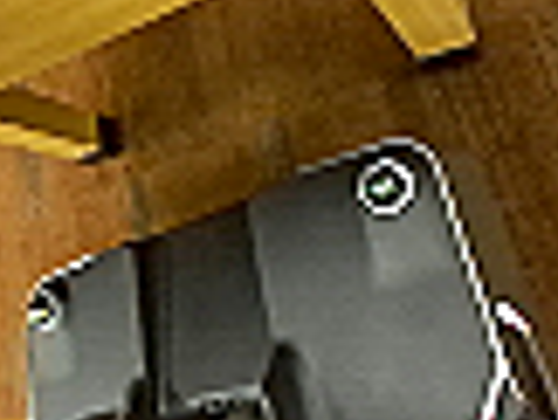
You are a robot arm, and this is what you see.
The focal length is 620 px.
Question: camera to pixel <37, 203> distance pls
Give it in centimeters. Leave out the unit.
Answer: 134.8

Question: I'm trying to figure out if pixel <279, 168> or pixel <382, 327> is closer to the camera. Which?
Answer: pixel <382, 327>

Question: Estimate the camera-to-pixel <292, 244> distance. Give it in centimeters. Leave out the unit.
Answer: 70.5

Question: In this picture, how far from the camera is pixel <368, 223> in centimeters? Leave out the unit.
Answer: 66.3

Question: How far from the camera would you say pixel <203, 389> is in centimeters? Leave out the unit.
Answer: 75.9

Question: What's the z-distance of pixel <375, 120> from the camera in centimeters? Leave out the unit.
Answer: 97.0

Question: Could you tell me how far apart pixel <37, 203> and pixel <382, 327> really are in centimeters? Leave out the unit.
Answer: 96.2

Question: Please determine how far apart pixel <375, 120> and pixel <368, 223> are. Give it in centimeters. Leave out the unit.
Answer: 34.7

